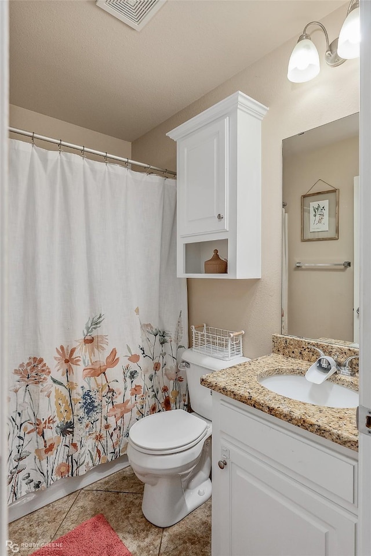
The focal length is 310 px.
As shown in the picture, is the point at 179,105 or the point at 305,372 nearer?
the point at 305,372

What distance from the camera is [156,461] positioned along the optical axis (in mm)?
1454

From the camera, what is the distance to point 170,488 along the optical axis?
5.12 feet

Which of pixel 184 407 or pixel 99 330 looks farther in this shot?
pixel 184 407

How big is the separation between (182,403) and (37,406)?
3.22 feet

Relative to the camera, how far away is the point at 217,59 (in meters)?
1.69

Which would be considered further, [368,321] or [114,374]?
[114,374]

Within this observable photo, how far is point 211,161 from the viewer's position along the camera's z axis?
5.49 feet

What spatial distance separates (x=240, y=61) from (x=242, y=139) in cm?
51

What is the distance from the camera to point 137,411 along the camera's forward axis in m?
2.00

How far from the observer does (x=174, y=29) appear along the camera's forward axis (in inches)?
58.5

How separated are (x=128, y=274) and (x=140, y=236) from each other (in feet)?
0.87

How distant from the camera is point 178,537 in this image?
4.85ft

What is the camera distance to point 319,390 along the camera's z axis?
4.15 ft

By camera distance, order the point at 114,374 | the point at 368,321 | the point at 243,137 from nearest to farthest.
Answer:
the point at 368,321, the point at 243,137, the point at 114,374

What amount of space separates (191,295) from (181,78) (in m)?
1.39

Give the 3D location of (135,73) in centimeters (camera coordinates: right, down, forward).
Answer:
(-29, -120, 181)

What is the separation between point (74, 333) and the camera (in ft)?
5.78

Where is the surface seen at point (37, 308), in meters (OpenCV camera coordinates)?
(-0.79, 0.16, 1.63)

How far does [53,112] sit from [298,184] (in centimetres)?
183

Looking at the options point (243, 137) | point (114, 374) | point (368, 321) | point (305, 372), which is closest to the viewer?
point (368, 321)

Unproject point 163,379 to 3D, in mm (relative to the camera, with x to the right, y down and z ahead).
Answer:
(-151, 707, 2133)

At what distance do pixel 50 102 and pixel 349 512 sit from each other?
8.55ft
